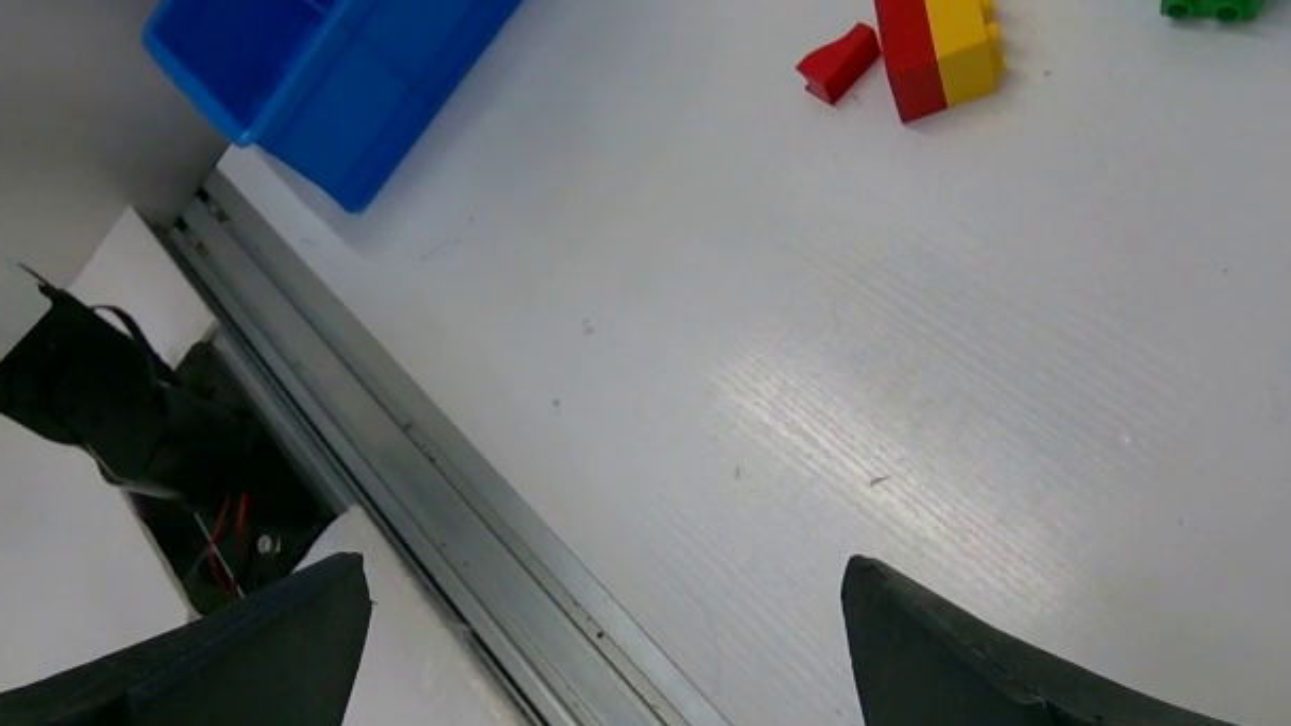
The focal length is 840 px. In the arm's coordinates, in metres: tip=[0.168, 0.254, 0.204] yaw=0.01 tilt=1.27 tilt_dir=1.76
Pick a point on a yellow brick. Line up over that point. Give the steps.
Yellow brick: pixel (967, 39)
Going straight down, the gripper lands at: (872, 677)
Error right in the picture: about 0.068 m
Error up in the picture: about 0.234 m
Picture right, in the arm's axes = (cos(yaw), sin(yaw)) = (cos(0.01), sin(0.01)) = (1.000, 0.010)
Picture up, in the arm's axes = (-sin(yaw), cos(yaw)) = (-0.010, 1.000)
Move = error right * picture right + error up * picture up = 0.068 * (1.000, 0.010) + 0.234 * (-0.010, 1.000) = (0.066, 0.235) m
Target = tip + move = (0.168, 0.254) + (0.066, 0.235) = (0.234, 0.489) m
Length of the move = sqrt(0.066^2 + 0.235^2) = 0.244 m
Lined up to begin with (within 0.02 m)? 0.244 >= 0.02, so no
